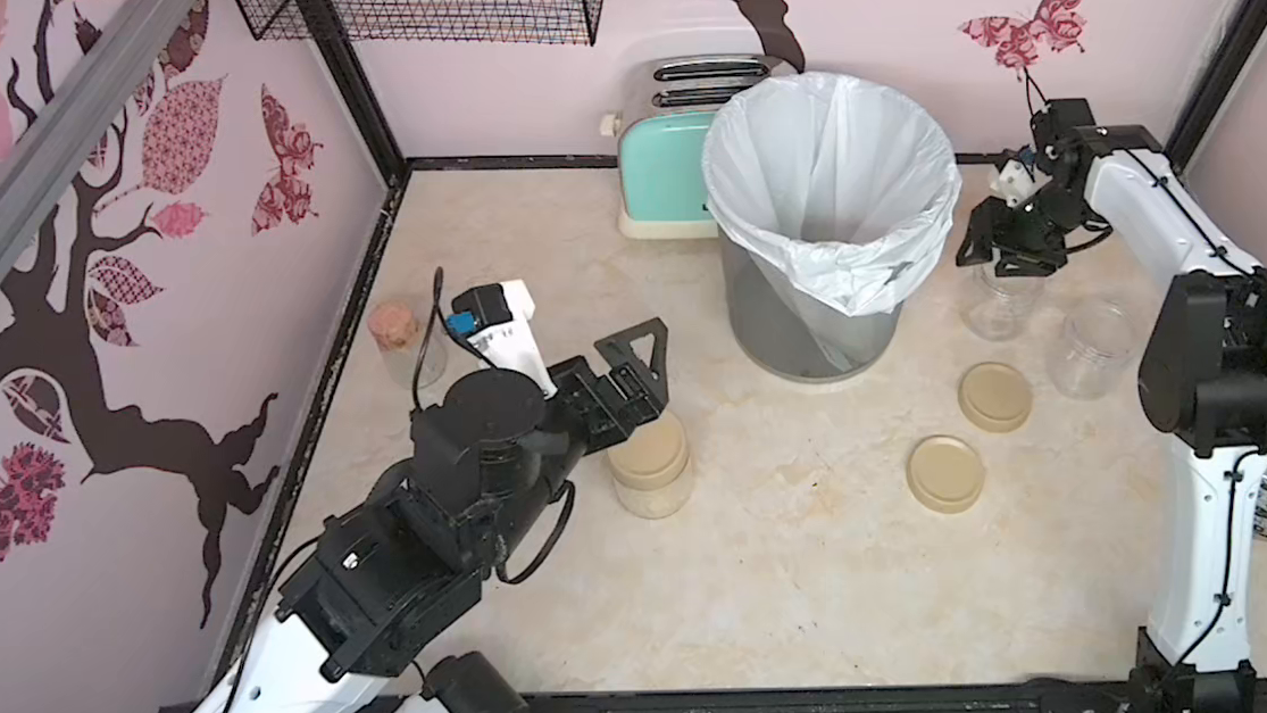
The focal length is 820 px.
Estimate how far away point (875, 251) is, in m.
0.768
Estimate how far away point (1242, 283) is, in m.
0.610
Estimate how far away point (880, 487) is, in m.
0.919
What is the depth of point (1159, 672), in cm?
67.2
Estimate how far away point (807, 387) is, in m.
1.001
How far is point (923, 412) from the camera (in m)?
0.976
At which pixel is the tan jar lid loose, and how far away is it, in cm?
(994, 396), 98.3 cm
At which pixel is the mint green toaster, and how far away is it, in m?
(660, 124), 1.022 m
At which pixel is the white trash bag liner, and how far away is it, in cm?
(851, 188), 98.9 cm
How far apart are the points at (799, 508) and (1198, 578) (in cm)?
39.9
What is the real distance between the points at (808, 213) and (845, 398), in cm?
23.0
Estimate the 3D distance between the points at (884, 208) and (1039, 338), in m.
0.287
